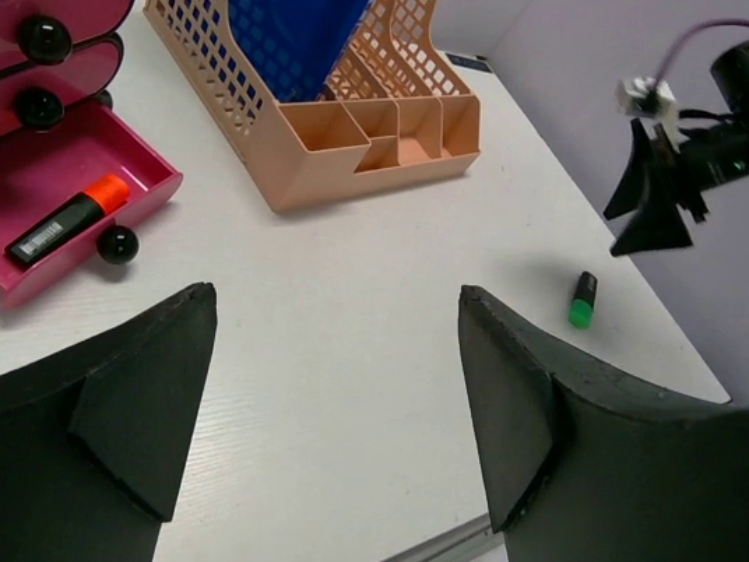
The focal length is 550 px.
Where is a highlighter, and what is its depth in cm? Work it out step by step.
Pixel: (105, 195)
Edges: (11, 259), (125, 183)
Apparent size = sqrt((125 - 11)^2 + (259 - 183)^2) = 137 px
Actual size ≈ 10.4 cm
Depth = focal length * actual size / apparent size = 550 * 10.4 / 137 = 41.8 cm
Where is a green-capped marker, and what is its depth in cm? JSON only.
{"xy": [586, 288], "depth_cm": 70.6}
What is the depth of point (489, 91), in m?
0.98
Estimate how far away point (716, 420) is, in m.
0.04
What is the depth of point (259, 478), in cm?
39.0
